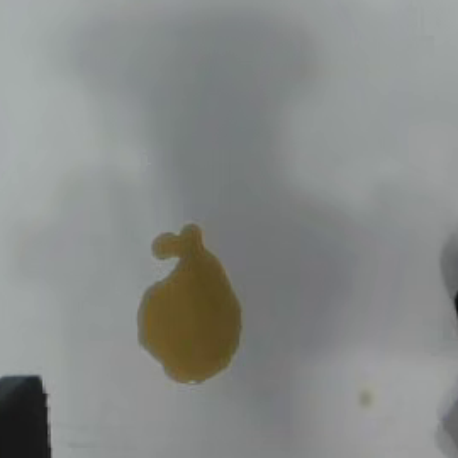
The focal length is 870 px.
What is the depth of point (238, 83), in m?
0.33
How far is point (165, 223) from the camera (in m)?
0.33
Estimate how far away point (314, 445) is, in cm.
30.5
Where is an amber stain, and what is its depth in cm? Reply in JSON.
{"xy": [190, 316], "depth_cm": 32.5}
